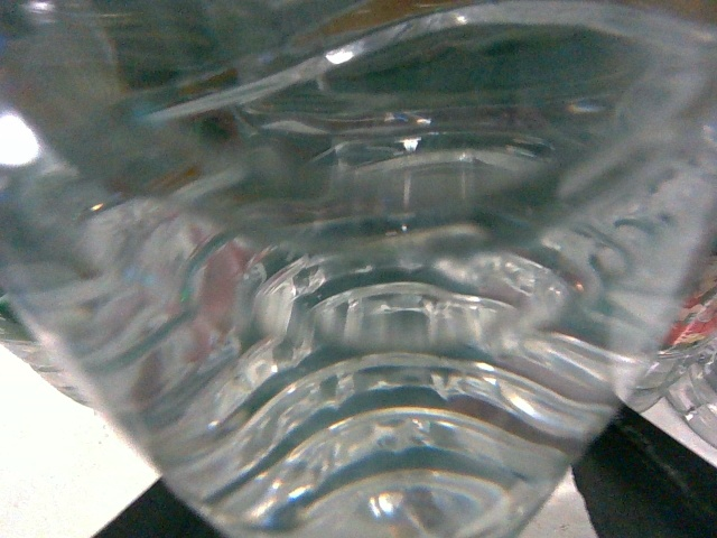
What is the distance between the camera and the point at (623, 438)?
The estimated depth of the point at (623, 438) from the camera is 7.5 cm.

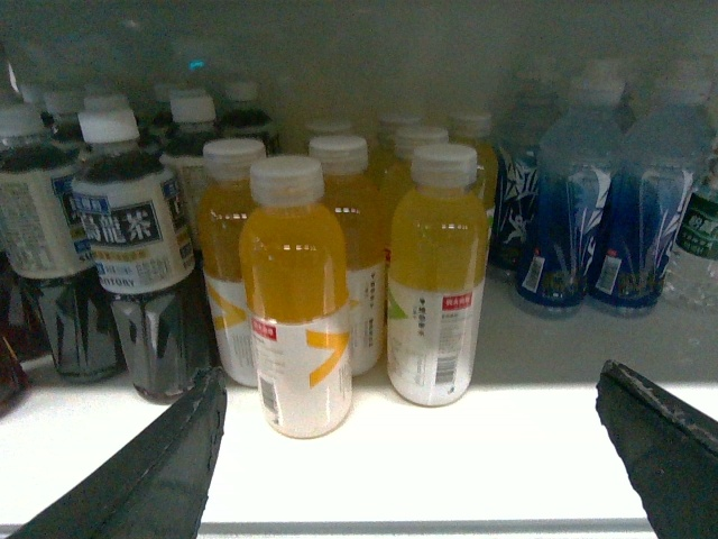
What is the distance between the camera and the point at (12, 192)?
The estimated depth of the point at (12, 192) from the camera is 28.8 cm.

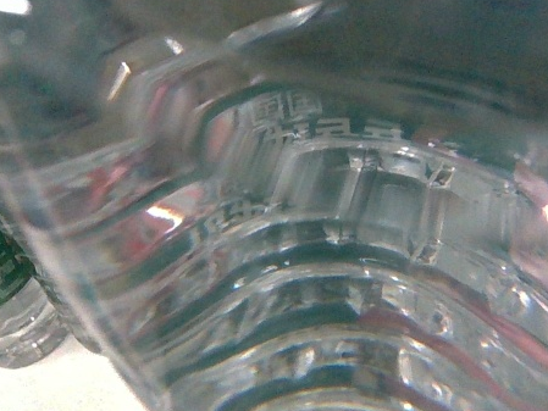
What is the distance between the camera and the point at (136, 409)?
The estimated depth of the point at (136, 409) from the camera is 28.7 cm.

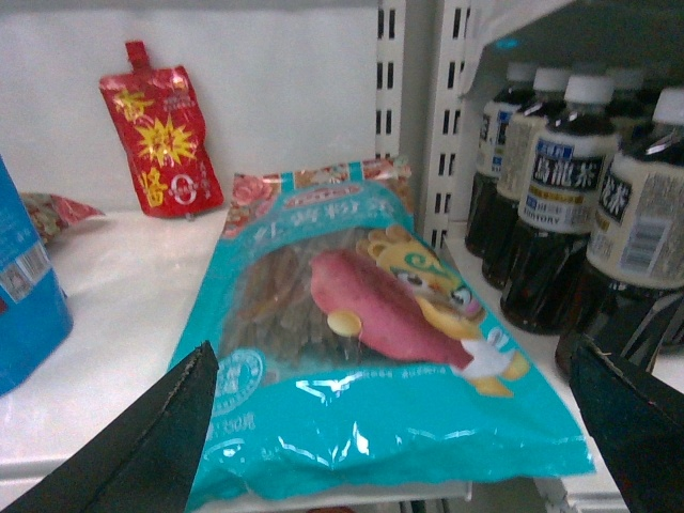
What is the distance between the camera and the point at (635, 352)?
The estimated depth of the point at (635, 352) from the camera is 29.0 cm.

